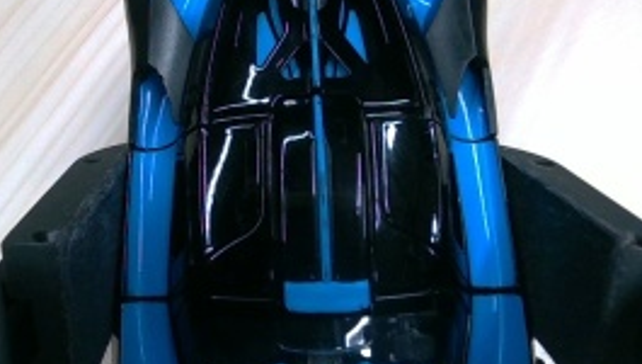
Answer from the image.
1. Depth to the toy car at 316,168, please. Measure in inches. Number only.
3.0
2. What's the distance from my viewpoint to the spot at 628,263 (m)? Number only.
0.067
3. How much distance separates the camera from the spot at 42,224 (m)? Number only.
0.063
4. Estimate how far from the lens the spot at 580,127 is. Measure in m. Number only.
0.160
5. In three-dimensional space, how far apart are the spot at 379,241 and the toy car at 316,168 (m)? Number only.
0.014
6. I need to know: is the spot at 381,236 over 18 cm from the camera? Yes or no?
No.
